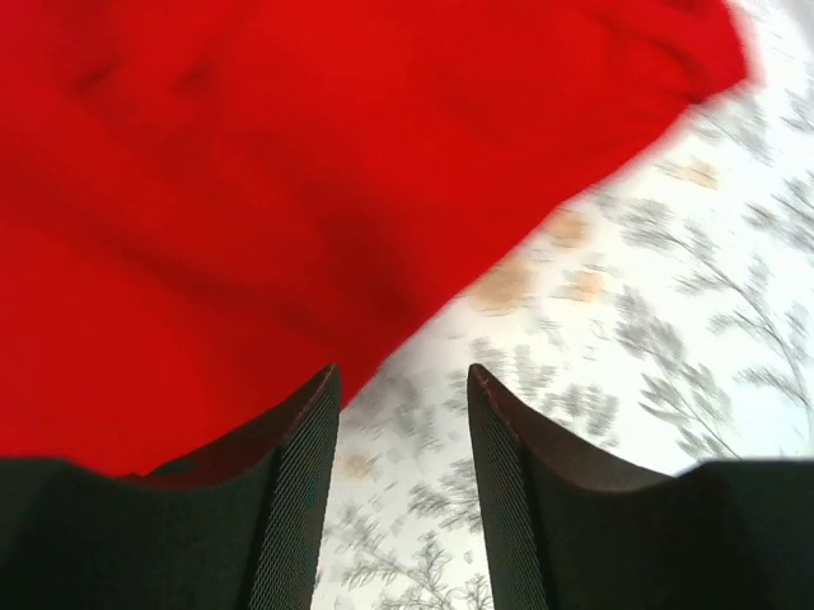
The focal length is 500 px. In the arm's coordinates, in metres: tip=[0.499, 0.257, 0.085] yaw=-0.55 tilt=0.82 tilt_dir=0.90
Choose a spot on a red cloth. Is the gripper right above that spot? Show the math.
Red cloth: pixel (252, 187)
Going straight down, the gripper lands at: (387, 349)
Offset right in the image ≈ -0.052 m
Offset up in the image ≈ 0.063 m
Image right, in the arm's axes = (cos(yaw), sin(yaw)) = (cos(-0.55), sin(-0.55)) = (0.853, -0.523)
Image up, in the arm's axes = (-sin(yaw), cos(yaw)) = (0.523, 0.853)
Move = offset right × image right + offset up × image up = -0.052 × (0.853, -0.523) + 0.063 × (0.523, 0.853) = (-0.011, 0.081) m
New position = tip + move = (0.499, 0.257) + (-0.011, 0.081) = (0.488, 0.338) m
Length of the move = √((-0.011)² + 0.081²) = 0.082 m
Lined up (within 0.02 m)? 0.082 ≥ 0.02, so no
